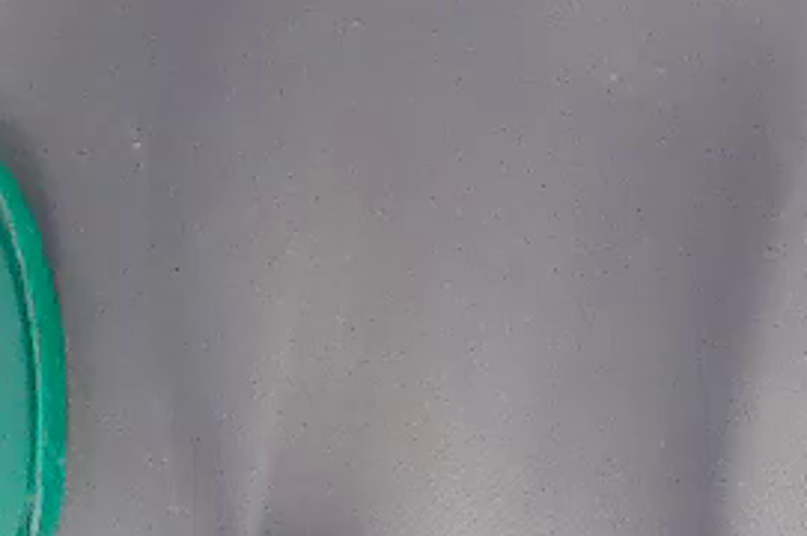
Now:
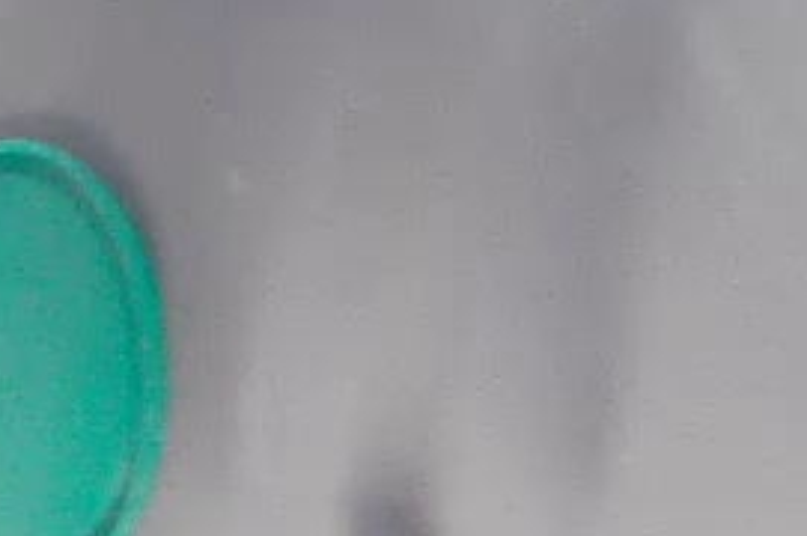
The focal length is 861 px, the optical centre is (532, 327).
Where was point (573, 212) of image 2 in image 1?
[551, 164]
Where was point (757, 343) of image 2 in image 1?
[795, 328]
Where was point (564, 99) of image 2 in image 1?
[536, 24]
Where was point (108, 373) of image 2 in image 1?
[10, 385]
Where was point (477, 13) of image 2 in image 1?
out of view
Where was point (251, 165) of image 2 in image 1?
[159, 128]
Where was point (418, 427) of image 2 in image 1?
[361, 446]
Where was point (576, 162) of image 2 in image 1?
[553, 100]
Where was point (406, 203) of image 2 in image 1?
[339, 162]
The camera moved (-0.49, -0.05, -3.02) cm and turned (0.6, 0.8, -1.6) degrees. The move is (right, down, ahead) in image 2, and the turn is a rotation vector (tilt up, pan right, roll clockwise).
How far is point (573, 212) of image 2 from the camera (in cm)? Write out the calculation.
Same point in image 1: (551, 164)
Lens distortion: small
With the camera's turn undone = (551, 164) rotated by (-0.6, -0.8, 1.6) degrees = (543, 174)
Shift in y = 174 - 212 = -38 px
Pixels from centre = 174 - 327 = -153 px
Depth = (focal length * move down - pixels from centre * move ahead) / shift = (861 * (-0.05) - (-153) * (-3.02)) / (-38) = (-43.05 - 462.06) / (-38) = -505.11 / (-38) = 13.3 cm
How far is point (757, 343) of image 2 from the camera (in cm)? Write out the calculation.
Same point in image 1: (795, 328)
Lens distortion: too large to triangulate
Depth by eye ≈ 12.9 cm
